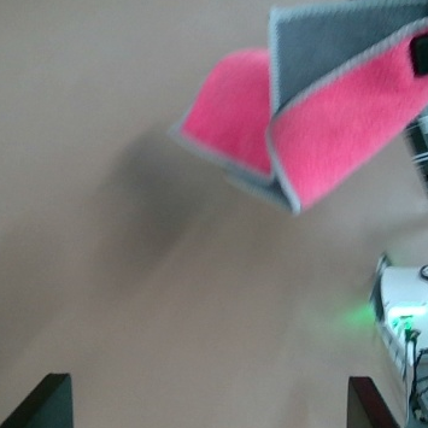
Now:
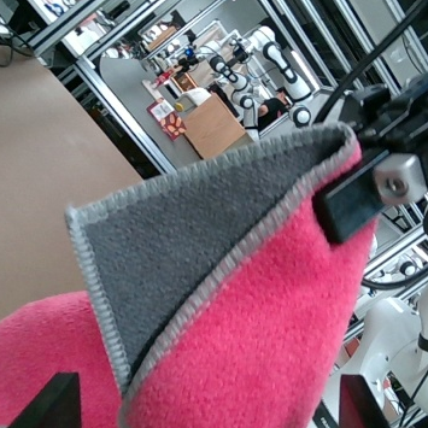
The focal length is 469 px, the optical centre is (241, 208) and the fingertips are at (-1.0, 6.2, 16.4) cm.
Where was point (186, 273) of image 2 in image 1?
[324, 63]
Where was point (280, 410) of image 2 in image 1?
[342, 151]
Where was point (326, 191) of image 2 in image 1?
[420, 38]
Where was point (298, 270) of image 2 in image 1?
[386, 83]
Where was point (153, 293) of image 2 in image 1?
[303, 69]
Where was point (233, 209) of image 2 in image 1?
[362, 34]
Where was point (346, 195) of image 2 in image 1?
out of view
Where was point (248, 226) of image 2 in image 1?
[365, 47]
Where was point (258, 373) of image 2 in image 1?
[338, 129]
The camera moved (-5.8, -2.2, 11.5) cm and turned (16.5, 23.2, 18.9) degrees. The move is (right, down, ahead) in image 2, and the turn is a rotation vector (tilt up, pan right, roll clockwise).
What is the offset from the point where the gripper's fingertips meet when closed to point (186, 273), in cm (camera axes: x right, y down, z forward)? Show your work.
Match in image 1: (324, 63)
Lens distortion: small
Corrected for the turn = (324, 63) rotated by (-16.5, -23.2, -18.9) degrees = (105, 213)
Shift in x = 105 - 186 = -81 px
Pixels from centre = 105 - 241 = -136 px
Depth = (focal length × move right - pixels from centre × move ahead) / shift = (469 × (-5.8) - (-136) × 11.5) / (-81) = (-2720.2 - (-1564)) / (-81) = -1156.2 / (-81) = 14.3 cm
Right of the camera = (x - centre x) × depth / focal length = (186 - 241) × 14.3 / 469 = -1.7 cm
Down from the camera = (y - centre y) × depth / focal length = (273 - 208) × 14.3 / 469 = 2.0 cm
From the fingertips = (right, down, depth) - fingertips = (-1.7, 2.0, 14.3) - (-1.0, 6.2, 16.4) = (-0.7, -4.2, -2.1) cm
Would the fingertips close on that exact spot? no
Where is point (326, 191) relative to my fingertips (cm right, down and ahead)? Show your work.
Match in image 1: (420, 38)
Lens distortion: small
Corrected for the turn = (420, 38) rotated by (-16.5, -23.2, -18.9) degrees = (183, 170)
Shift in x = 183 - 326 = -143 px
Pixels from centre = 183 - 241 = -58 px
Depth = (focal length × move right - pixels from centre × move ahead) / shift = (469 × (-5.8) - (-58) × 11.5) / (-143) = (-2720.2 - (-667)) / (-143) = -2053.2 / (-143) = 14.4 cm
Right of the camera = (x - centre x) × depth / focal length = (326 - 241) × 14.4 / 469 = 2.6 cm
Down from the camera = (y - centre y) × depth / focal length = (191 - 208) × 14.4 / 469 = -0.5 cm
From the fingertips = (right, down, depth) - fingertips = (2.6, -0.5, 14.4) - (-1.0, 6.2, 16.4) = (3.6, -6.7, -2.0) cm
Would the fingertips close on that exact spot? no
